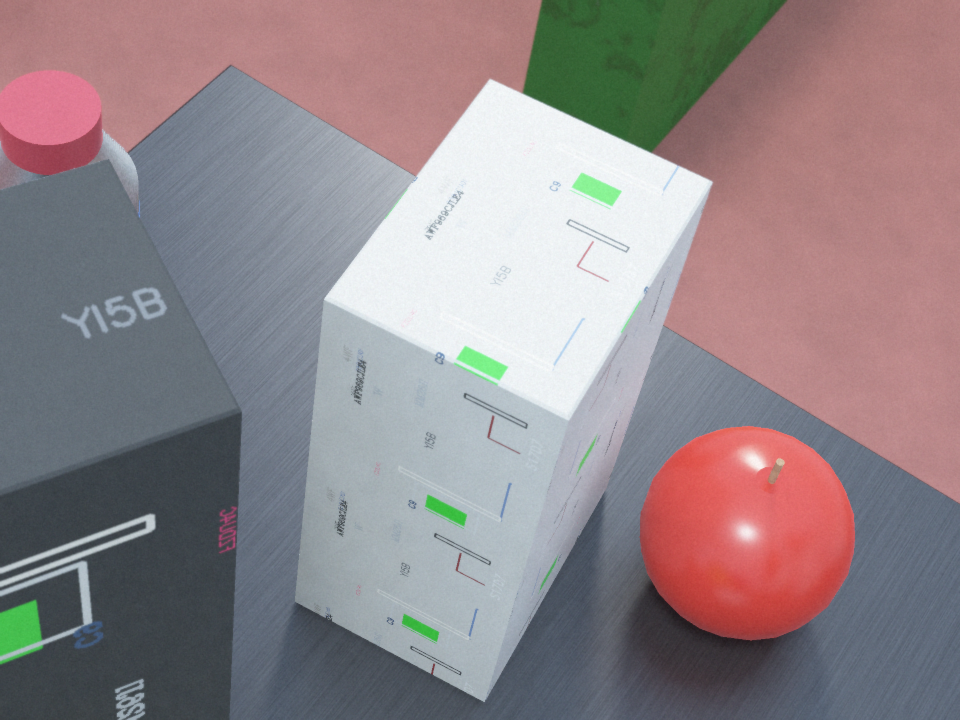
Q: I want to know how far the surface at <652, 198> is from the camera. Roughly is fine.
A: 48 centimetres
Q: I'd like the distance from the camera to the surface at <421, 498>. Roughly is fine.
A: 49 centimetres
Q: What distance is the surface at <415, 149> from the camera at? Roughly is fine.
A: 180 centimetres
